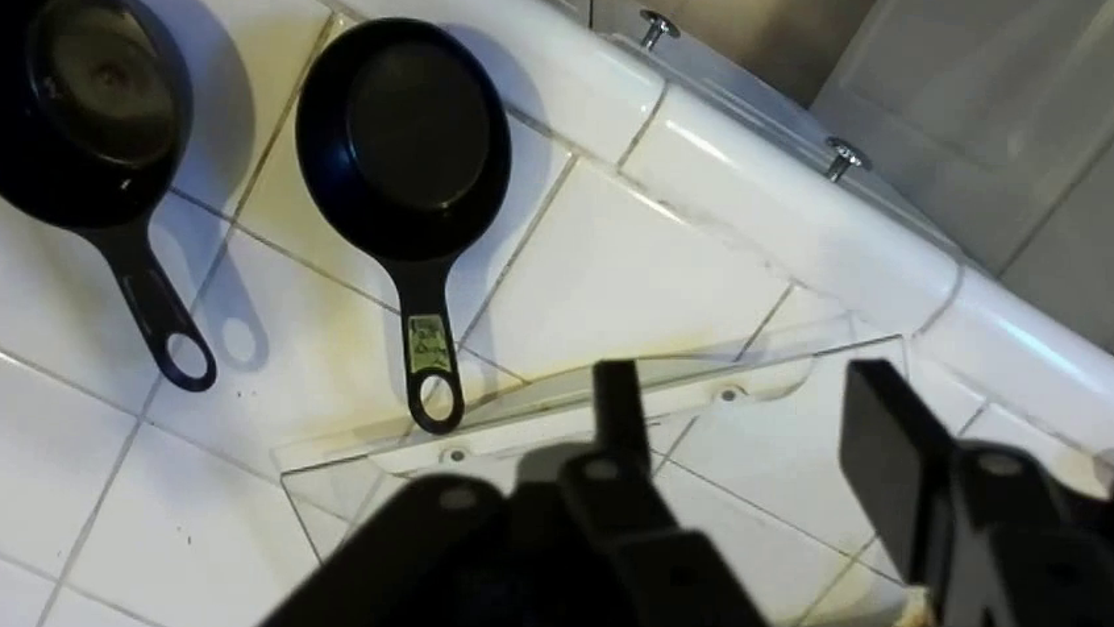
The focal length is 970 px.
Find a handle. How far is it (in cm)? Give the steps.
Pixel: (123, 241)
Edges: (116, 228), (207, 388)
Size in the image = sqrt((207 - 116)**2 + (388 - 228)**2) = 184 px
Actual size ~ 7.6 cm
Depth = focal length * actual size / size in the image = 970 * 7.6 / 184 = 40.1 cm
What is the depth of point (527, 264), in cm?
42.1
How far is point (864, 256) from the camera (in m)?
0.418
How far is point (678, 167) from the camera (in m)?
0.403
